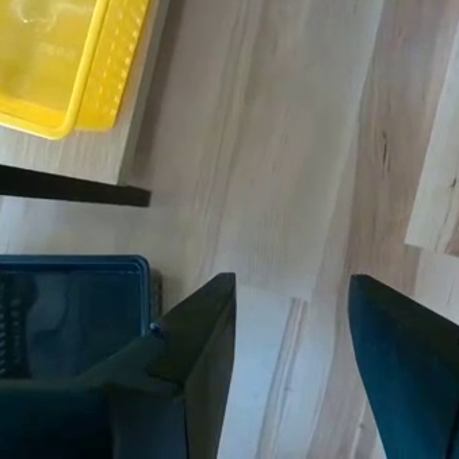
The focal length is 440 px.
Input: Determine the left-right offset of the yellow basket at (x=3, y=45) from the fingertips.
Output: Best guess: 16.6 cm left.
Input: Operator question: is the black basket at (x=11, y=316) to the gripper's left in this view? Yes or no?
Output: yes
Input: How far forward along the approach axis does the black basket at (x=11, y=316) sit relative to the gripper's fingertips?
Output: About 16.4 cm, forward only.
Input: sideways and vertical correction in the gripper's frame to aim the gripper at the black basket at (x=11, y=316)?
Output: The gripper should go 18.3 cm left and 11.1 cm down.
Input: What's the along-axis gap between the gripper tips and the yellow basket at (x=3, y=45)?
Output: Roughly 18.4 cm.
